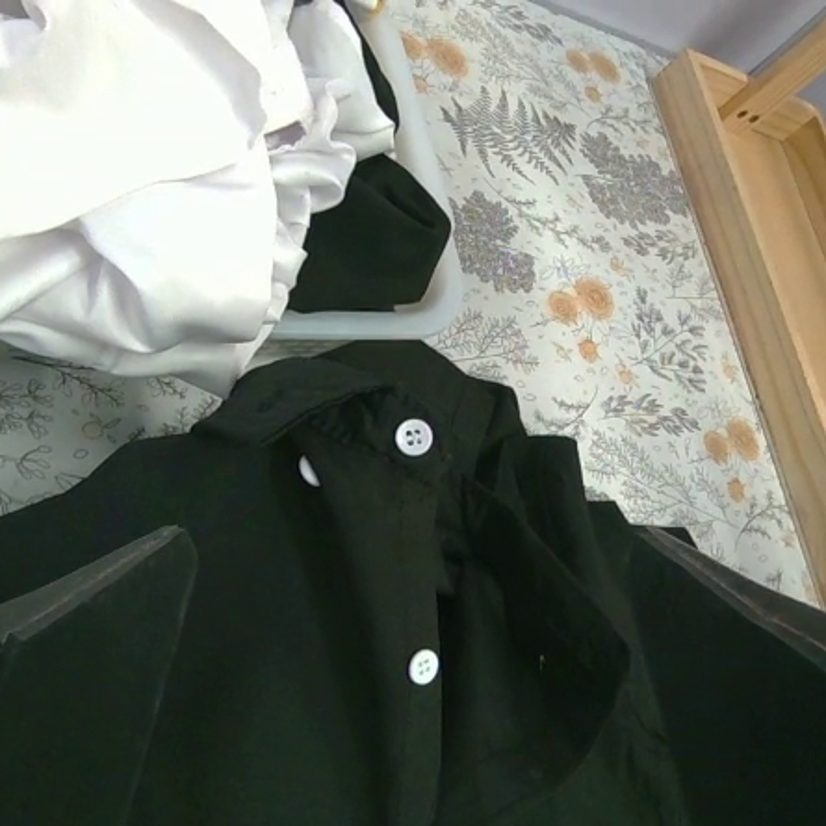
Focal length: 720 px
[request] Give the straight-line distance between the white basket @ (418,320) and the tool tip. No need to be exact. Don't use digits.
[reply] Twenty-one centimetres
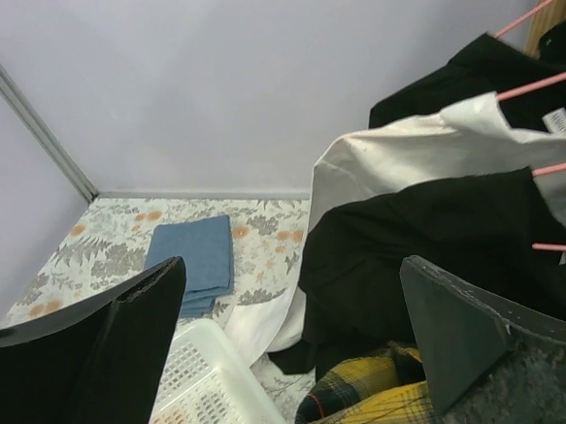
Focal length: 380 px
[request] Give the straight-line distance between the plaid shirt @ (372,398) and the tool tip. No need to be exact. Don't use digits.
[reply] Thirteen centimetres
